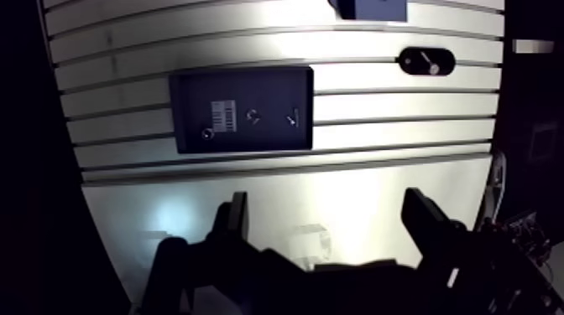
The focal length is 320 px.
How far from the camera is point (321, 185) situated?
54.2cm

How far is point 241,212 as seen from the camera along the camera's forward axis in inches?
5.61

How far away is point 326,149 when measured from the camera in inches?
20.75

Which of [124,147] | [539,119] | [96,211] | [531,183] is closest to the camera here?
[124,147]

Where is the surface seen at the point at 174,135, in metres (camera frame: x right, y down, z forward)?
(-0.157, -0.042, 0.514)

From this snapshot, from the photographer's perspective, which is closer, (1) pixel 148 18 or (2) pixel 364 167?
(1) pixel 148 18

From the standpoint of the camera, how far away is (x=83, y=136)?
503 mm

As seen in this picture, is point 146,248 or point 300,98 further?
point 146,248

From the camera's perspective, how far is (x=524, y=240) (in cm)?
163.4

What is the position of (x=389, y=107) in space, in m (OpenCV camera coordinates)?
(0.194, -0.087, 0.496)

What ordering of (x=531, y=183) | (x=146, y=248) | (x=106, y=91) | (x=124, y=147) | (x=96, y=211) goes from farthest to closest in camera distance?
(x=531, y=183), (x=146, y=248), (x=96, y=211), (x=124, y=147), (x=106, y=91)

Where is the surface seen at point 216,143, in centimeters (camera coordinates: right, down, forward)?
(-8.4, -2.7, 50.7)

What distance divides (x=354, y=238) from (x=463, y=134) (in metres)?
0.289

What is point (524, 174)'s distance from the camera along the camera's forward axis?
167.8 cm

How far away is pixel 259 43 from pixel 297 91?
0.092 meters

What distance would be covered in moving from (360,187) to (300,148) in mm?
140

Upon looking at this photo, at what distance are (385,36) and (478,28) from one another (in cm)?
18.4

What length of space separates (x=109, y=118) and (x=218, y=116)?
191 mm

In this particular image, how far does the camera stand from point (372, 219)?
0.577 m

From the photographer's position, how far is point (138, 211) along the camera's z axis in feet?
1.814

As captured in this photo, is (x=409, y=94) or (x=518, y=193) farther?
(x=518, y=193)

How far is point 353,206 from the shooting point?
56.2 centimetres

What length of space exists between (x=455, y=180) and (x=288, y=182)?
32.8 cm
